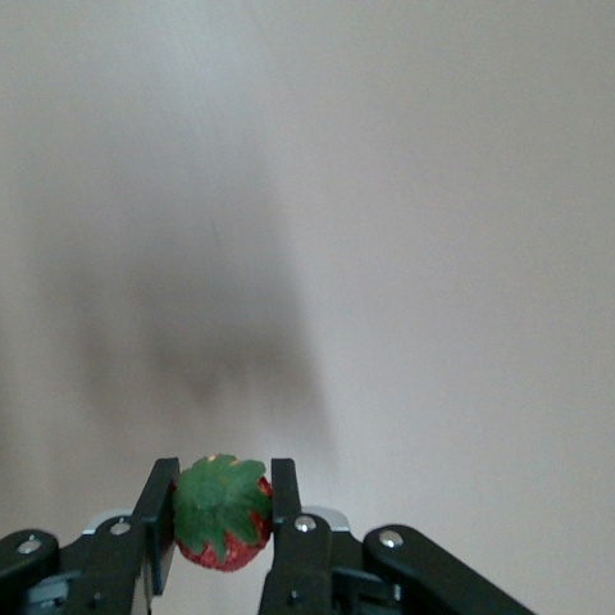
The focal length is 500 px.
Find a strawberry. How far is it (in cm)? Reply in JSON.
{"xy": [222, 499], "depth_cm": 13.9}
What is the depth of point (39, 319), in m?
0.251
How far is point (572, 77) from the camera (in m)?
0.273
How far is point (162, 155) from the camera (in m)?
0.263
